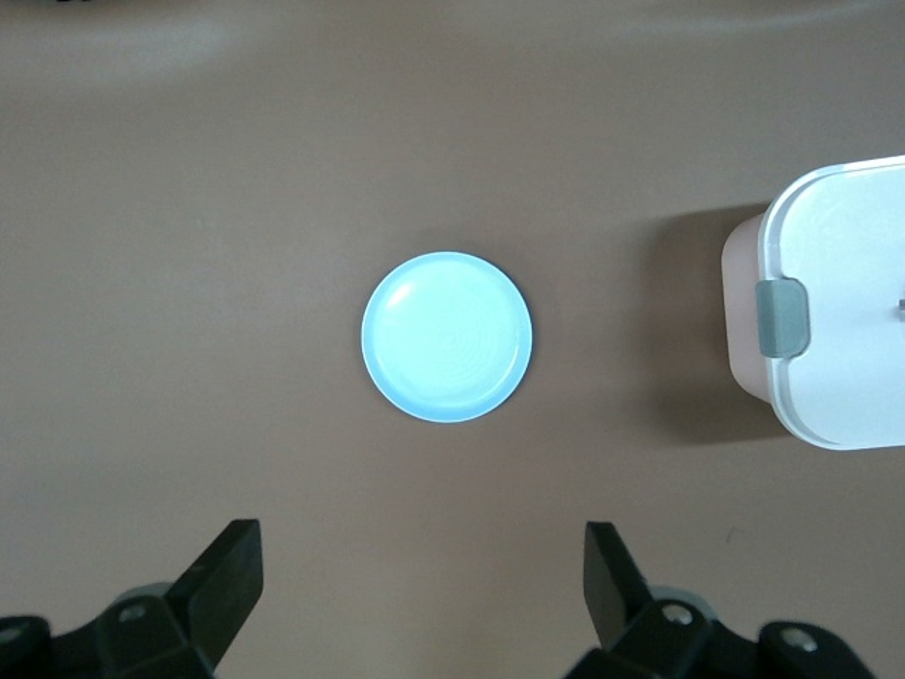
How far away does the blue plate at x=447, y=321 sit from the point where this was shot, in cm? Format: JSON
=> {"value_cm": 60.4}
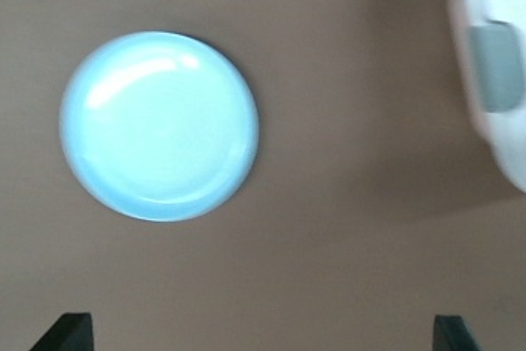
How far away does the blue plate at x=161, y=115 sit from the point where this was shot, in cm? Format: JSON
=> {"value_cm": 57.0}
